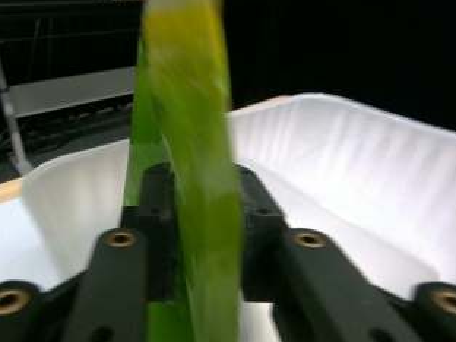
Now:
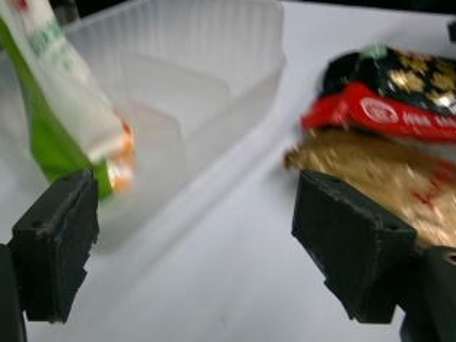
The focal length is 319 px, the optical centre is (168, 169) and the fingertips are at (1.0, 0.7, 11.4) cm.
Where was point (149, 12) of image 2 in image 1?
[281, 115]
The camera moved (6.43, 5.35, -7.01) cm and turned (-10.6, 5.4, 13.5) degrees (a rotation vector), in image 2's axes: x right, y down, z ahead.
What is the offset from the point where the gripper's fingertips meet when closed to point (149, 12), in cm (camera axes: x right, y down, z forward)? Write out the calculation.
In image 1: (281, 115)
Lens distortion: small
With the camera's turn undone = (281, 115) rotated by (10.6, -5.4, -13.5) degrees = (231, 32)
Shift in x = 231 - 149 = 82 px
Pixels from centre = 231 - 168 = 63 px
Depth = (focal length · move right - pixels from centre · move ahead) / shift = (319 · 6.43 - 63 · (-7.01)) / 82 = (2051.17 - (-441.63)) / 82 = 2492.8 / 82 = 30.4 cm
Right of the camera = (x - centre x) · depth / focal length = (149 - 168) · 30.4 / 319 = -1.8 cm
Down from the camera = (y - centre y) · depth / focal length = (12 - 169) · 30.4 / 319 = -15.0 cm
From the fingertips = (right, down, depth) - fingertips = (-1.8, -15.0, 30.4) - (1.0, 0.7, 11.4) = (-2.8, -15.7, 19.0) cm
Would closing now pinch that exact spot? no
